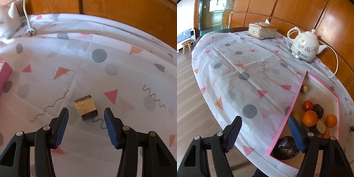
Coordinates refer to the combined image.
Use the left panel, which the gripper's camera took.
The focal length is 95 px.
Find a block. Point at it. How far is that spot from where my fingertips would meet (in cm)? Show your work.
Where the fingertips would meet: pixel (86, 110), depth: about 12.9 cm
Block: pixel (86, 107), depth: about 12.0 cm
Forward = object depth - fingertip depth = 12.0 - 12.9 = -0.9 cm
Right of the fingertips: about -0.1 cm
Down from the fingertips: about -0.6 cm
Straight-line distance = sqrt(forward^2 + right^2 + down^2) = sqrt((-0.9)^2 + (-0.1)^2 + (-0.6)^2) = 1.1 cm
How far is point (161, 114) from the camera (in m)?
0.133
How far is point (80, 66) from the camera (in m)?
0.183
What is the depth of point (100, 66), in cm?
18.2
